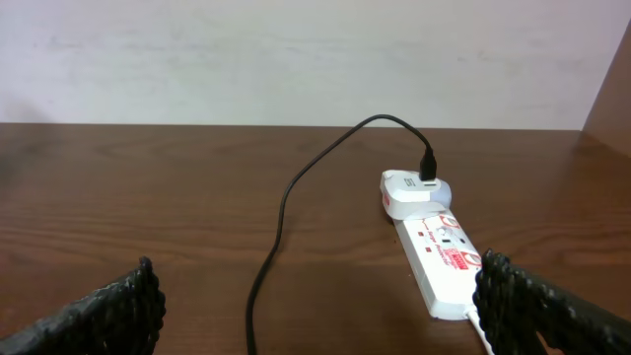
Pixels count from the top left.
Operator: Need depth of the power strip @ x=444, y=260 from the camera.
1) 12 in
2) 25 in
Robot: 1
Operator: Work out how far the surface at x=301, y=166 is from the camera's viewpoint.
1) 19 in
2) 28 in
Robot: 1
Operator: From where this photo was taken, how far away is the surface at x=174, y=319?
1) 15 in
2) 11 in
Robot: 2
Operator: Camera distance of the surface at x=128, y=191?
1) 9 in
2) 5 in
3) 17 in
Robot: 3
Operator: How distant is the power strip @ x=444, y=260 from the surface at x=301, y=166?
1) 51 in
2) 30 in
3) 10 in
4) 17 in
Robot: 3
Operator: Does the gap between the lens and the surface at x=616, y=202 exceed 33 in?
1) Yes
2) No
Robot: 2
